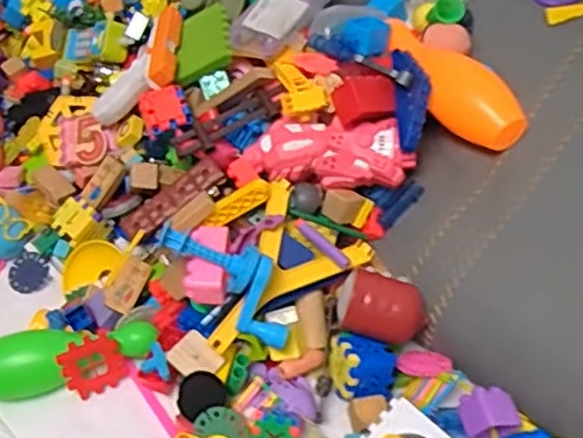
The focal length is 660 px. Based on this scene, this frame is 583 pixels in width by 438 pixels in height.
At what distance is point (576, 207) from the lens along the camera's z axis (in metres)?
0.641

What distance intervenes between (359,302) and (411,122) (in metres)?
0.186

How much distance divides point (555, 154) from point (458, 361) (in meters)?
0.214

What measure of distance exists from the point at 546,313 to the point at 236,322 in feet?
0.921

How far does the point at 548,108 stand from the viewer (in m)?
0.682

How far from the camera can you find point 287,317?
2.232 ft

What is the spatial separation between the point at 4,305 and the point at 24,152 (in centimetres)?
20.5

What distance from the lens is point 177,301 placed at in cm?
68.6

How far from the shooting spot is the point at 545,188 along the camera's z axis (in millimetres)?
656

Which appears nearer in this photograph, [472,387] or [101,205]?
[472,387]

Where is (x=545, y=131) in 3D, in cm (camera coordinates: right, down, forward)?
(23.5, -8.4, 67.3)

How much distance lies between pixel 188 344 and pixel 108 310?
0.106 meters

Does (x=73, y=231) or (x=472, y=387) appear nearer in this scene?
(x=472, y=387)

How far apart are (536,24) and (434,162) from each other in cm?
17.8

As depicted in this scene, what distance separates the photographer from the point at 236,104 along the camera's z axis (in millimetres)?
725

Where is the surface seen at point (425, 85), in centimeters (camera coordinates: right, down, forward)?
(12.8, -13.4, 68.5)

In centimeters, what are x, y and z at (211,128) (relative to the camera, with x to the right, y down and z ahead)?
(-9.2, -10.1, 72.8)

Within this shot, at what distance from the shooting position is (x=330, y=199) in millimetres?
709

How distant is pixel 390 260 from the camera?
2.324 ft

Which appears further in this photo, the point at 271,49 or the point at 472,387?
the point at 271,49

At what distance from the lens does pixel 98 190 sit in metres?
0.731
